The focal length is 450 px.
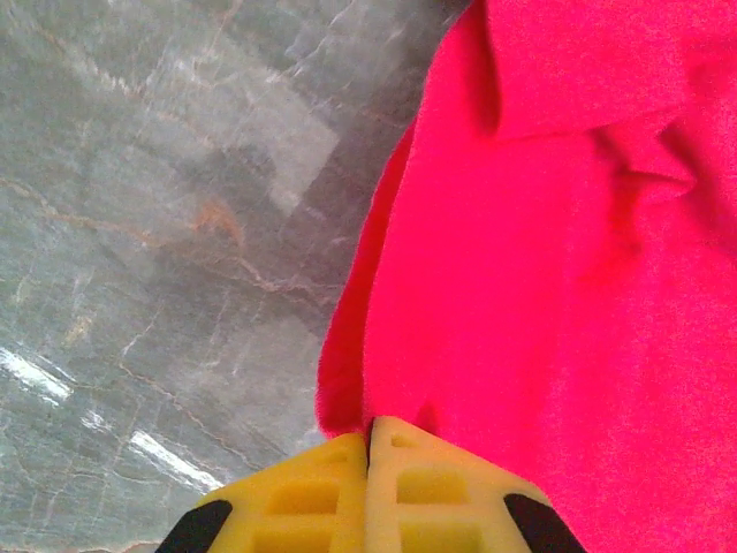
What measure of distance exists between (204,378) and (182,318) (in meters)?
0.03

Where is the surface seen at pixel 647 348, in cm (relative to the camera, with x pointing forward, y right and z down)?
(19.0, 12.0, 3.0)

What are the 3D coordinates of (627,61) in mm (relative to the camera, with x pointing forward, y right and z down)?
(138, 81, -67)

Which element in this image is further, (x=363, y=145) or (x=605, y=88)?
(x=363, y=145)

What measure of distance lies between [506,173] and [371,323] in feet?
0.23

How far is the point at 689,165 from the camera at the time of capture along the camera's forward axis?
0.17m

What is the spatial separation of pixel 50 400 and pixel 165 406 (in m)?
0.04

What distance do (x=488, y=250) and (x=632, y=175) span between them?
0.07 meters

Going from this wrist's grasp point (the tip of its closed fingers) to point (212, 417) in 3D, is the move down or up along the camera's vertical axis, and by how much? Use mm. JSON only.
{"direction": "down", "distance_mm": 20}

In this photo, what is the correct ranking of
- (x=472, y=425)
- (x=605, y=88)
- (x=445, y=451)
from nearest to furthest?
1. (x=445, y=451)
2. (x=605, y=88)
3. (x=472, y=425)

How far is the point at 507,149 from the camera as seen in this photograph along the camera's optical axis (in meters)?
0.15

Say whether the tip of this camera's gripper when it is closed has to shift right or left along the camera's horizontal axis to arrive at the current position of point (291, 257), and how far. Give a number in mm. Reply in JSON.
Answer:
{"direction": "left", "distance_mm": 28}

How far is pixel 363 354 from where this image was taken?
14.0 cm

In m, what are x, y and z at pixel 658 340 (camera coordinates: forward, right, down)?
(0.192, 0.126, 0.027)

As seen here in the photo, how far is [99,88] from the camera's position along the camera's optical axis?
0.14 m

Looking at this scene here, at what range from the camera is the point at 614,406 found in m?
0.19

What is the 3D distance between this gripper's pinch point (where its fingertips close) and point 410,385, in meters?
0.06

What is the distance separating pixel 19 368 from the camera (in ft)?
0.51

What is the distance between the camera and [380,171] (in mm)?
176

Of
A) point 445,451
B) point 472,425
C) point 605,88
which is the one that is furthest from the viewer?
point 472,425

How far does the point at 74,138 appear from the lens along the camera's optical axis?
5.75 inches

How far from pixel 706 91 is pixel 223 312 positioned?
18.9 cm

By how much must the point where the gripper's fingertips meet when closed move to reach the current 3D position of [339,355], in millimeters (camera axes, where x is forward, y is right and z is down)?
(48, -9, -10)

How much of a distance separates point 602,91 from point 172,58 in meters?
0.14

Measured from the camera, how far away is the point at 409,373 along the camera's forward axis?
150mm

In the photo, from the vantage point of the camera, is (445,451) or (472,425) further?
(472,425)

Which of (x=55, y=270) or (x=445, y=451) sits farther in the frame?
(x=55, y=270)
